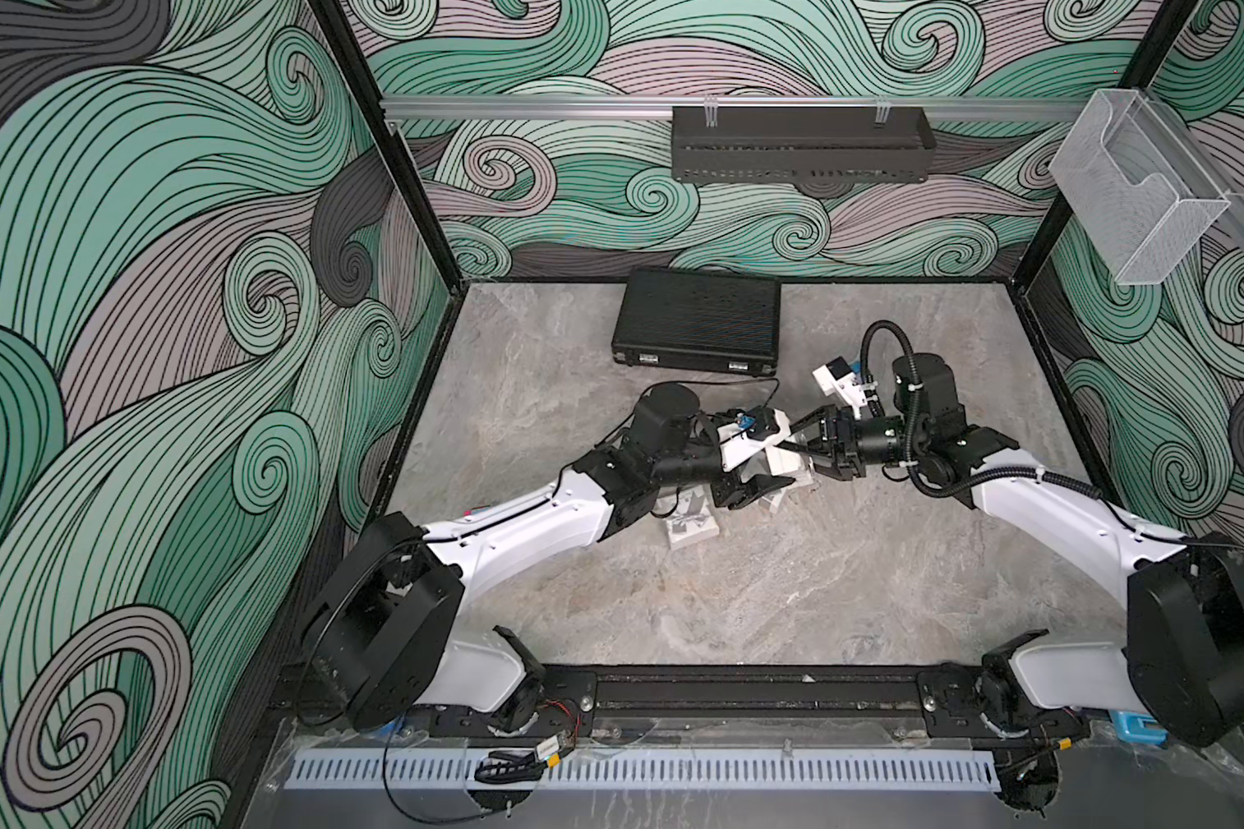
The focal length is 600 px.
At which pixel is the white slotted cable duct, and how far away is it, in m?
(636, 771), 0.708 m
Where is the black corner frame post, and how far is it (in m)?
(449, 274), 1.237 m
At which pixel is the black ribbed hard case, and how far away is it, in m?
(706, 319), 1.167 m
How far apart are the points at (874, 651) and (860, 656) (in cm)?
2.0
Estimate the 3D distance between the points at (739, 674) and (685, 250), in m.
0.76
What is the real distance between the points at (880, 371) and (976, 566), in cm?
35.5
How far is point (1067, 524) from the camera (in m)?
0.51
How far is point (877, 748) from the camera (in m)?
0.73
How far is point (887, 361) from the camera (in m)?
1.11
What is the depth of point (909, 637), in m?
0.81
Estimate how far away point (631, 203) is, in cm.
115.0
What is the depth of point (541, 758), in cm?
71.4
